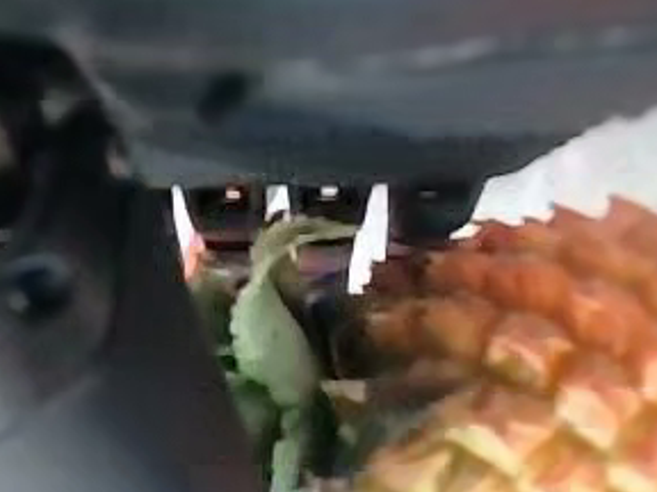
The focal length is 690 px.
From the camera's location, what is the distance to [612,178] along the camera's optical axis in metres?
0.787

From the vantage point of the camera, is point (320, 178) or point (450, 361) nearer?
point (320, 178)

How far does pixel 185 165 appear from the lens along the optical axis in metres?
0.062

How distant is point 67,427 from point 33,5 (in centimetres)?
3.1

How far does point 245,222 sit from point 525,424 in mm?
76

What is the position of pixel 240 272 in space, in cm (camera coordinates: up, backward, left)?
(-0.6, -15.7, 2.1)

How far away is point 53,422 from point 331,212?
4.59 inches

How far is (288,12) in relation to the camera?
50 millimetres

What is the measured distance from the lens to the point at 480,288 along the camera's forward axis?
13.7 centimetres

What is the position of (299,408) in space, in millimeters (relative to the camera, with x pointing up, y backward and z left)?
(-33, -138, 6)

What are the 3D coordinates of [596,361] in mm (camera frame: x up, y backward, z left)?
(-21, -126, -47)

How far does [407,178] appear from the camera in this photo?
2.74 inches

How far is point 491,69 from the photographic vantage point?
2.23 inches

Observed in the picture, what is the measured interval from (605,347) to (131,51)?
4.08 inches

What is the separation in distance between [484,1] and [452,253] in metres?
0.096

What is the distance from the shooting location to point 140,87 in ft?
0.180

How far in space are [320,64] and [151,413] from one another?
32mm

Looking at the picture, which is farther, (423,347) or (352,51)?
(423,347)

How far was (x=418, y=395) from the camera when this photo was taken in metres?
0.133

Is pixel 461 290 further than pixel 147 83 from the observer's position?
Yes

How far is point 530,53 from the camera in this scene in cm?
5.5
